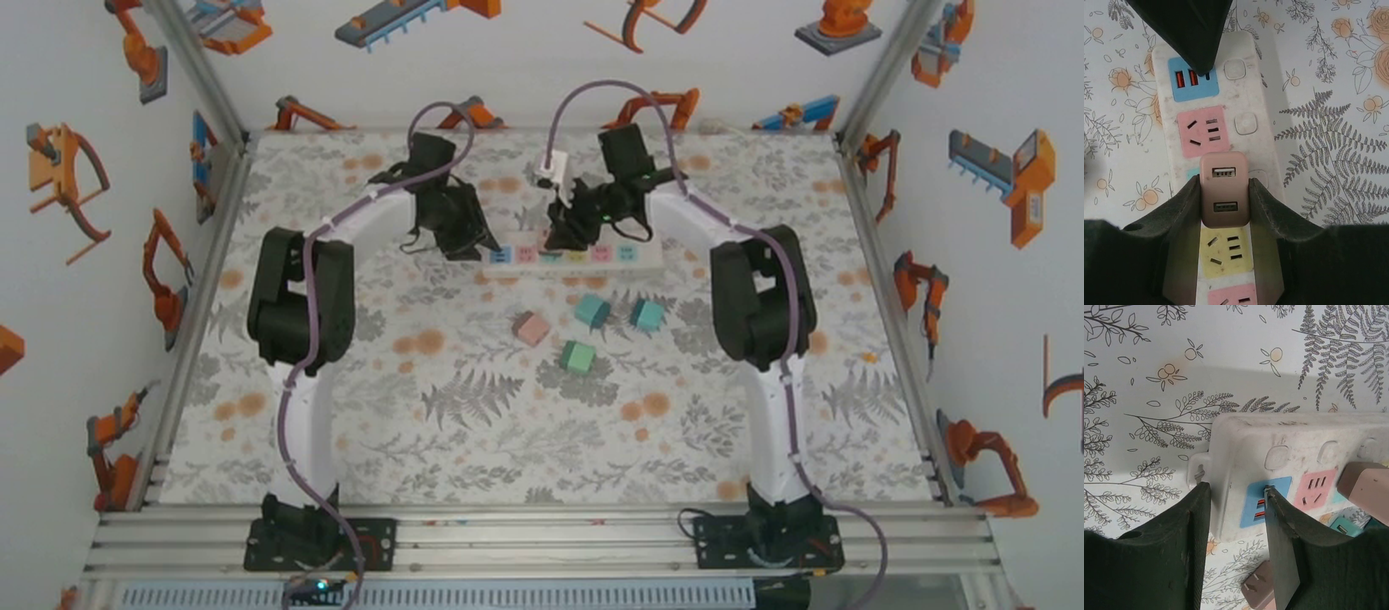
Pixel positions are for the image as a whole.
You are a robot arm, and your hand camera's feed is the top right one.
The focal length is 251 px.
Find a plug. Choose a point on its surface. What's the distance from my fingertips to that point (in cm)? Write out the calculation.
Where the fingertips would meet: at (1226, 183), depth ~ 14.9 cm
Plug: at (1224, 206), depth ~ 12.8 cm
Forward = object depth - fingertip depth = 12.8 - 14.9 = -2.1 cm
Right of the fingertips ~ -0.1 cm
Down from the fingertips ~ 0.9 cm
Distance = sqrt(forward**2 + right**2 + down**2) = sqrt((-2.1)**2 + (-0.1)**2 + 0.9**2) = 2.3 cm
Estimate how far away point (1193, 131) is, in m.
0.18
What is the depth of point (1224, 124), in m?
0.18
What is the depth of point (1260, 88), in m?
0.18
